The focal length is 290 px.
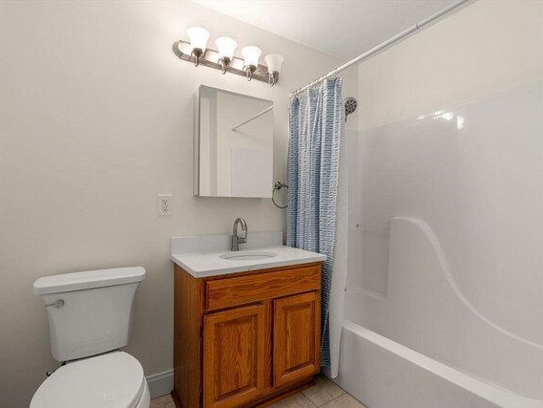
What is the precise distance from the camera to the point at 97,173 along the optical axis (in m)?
1.57

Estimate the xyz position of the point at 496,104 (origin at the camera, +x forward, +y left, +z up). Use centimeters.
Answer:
(178, -139, 61)

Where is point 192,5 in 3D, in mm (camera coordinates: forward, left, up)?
(1845, 509, 1278)

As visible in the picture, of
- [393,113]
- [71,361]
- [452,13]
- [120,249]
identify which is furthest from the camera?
[393,113]

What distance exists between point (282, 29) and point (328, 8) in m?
0.37

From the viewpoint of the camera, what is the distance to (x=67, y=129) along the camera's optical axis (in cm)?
150

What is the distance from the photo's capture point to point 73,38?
1508 mm

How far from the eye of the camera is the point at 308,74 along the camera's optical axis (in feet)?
7.75

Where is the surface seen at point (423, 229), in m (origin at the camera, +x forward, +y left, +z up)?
(2.13, -1.13, -0.19)

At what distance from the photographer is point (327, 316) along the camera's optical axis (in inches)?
70.8

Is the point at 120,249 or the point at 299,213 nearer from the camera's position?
the point at 120,249

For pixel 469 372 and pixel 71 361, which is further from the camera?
pixel 469 372

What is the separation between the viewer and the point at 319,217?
189 cm

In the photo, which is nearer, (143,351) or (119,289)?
(119,289)

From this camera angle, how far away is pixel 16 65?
1392mm

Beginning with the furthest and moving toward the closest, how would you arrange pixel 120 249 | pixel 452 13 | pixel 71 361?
1. pixel 452 13
2. pixel 120 249
3. pixel 71 361

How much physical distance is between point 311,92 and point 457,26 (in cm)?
120

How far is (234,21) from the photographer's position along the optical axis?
6.57 feet

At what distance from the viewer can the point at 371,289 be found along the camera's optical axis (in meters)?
2.49

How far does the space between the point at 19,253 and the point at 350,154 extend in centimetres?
244

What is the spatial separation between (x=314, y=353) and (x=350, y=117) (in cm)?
206

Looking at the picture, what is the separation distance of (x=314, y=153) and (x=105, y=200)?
1.28 metres

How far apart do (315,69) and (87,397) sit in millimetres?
2496
